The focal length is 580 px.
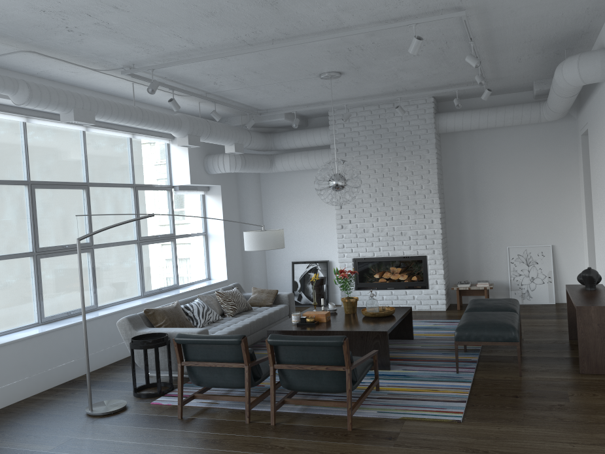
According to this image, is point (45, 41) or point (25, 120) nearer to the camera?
point (45, 41)

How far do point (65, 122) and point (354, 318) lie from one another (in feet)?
11.9

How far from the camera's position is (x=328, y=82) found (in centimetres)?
723

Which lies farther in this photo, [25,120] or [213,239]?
[213,239]

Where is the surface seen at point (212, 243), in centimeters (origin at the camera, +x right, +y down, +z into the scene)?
(-151, 28, 975)

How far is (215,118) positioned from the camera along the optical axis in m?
7.57

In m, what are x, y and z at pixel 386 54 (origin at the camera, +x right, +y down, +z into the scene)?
(0.89, -1.81, 6.06)

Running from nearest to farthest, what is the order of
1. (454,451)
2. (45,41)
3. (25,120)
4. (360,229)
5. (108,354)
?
(454,451), (45,41), (25,120), (108,354), (360,229)

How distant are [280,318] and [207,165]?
2.93 m

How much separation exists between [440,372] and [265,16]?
361cm

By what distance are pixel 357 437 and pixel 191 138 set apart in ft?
15.4

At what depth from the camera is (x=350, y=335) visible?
5870 millimetres

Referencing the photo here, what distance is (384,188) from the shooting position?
29.4 ft

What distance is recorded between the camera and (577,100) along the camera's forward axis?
824cm

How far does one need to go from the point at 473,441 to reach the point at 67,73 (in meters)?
5.14

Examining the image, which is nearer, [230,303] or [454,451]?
[454,451]

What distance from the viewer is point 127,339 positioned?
5.99m

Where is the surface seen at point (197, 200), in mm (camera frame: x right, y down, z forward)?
(-7977, -2012, 44083)

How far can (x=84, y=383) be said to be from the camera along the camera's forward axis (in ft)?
20.1

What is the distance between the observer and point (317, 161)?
9453 mm

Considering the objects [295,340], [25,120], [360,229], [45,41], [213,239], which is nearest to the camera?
[295,340]

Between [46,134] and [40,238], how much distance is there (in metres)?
4.08

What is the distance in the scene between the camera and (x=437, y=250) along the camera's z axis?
873 cm
